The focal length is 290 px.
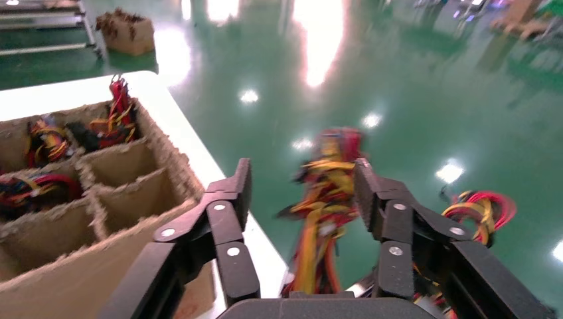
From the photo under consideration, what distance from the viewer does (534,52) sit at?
426.0 cm

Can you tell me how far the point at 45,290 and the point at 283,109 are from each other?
7.242ft

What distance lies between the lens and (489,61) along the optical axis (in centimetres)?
378.6

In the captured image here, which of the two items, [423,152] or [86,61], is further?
[86,61]

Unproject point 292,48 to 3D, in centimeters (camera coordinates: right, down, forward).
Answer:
(9.4, -131.9, 333.5)

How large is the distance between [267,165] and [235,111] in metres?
0.635

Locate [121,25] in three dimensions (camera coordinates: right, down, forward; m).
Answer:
(-1.445, -1.217, 2.552)

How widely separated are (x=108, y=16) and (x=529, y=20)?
628.6 cm

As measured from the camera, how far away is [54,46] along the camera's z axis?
269.3cm

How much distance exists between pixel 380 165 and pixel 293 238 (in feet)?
2.912

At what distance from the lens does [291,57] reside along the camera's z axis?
124.16 inches

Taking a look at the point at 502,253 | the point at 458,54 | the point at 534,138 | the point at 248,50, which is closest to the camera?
the point at 502,253

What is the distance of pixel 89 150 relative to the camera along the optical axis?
41.8 cm

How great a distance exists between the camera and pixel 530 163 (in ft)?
7.354

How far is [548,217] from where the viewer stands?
6.054 feet

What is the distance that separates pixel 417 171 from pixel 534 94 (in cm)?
234.1

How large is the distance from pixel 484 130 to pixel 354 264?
1939mm

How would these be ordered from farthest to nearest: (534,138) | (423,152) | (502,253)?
1. (534,138)
2. (423,152)
3. (502,253)

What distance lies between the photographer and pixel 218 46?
3.142m

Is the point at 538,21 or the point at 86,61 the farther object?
the point at 538,21

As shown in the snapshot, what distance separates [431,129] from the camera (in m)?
2.434

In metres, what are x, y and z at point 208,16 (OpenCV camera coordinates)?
(-1.002, -1.923, 3.788)

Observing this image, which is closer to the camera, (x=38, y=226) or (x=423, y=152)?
(x=38, y=226)
